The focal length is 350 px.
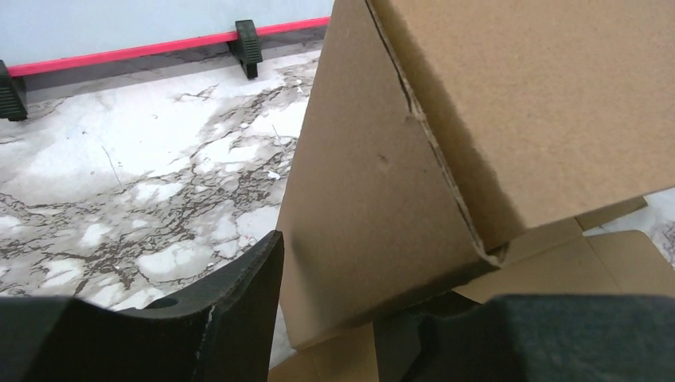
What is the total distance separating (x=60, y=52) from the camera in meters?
0.21

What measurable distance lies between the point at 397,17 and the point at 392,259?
0.162 ft

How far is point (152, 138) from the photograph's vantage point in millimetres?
233

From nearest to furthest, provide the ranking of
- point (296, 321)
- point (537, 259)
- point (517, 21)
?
point (517, 21) < point (296, 321) < point (537, 259)

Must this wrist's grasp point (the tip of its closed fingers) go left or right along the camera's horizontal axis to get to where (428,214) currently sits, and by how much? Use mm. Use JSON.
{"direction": "right", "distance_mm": 23}

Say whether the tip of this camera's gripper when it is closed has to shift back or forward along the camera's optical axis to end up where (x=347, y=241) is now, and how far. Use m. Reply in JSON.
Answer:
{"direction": "back", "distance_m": 0.050}

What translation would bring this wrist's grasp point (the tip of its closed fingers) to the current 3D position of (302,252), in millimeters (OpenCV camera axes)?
(-8, 5, -7)

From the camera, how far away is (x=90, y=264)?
0.19 meters

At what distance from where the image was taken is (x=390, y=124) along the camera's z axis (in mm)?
71

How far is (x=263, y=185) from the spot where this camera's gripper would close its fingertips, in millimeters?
103

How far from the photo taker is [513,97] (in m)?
0.06

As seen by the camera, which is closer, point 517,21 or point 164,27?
point 517,21

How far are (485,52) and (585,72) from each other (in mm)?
20

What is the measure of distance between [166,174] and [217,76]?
9.5 cm

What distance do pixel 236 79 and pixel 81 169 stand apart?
12.5 centimetres

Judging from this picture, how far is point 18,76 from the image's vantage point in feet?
0.67

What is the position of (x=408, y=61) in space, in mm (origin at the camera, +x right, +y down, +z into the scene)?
(13, -25, 64)

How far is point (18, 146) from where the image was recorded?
0.21 m

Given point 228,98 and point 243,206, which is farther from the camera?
point 228,98

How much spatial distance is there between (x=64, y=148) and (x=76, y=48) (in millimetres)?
63

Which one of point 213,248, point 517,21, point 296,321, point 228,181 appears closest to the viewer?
point 517,21

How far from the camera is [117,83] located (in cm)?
24.5

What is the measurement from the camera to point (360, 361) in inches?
7.77

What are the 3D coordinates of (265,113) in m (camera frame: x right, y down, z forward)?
(-0.058, -0.063, 0.267)

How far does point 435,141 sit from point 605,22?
0.160 ft

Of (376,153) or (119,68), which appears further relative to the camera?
(119,68)

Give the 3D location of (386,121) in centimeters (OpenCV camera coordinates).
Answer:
(0.9, -1.5, 7.2)
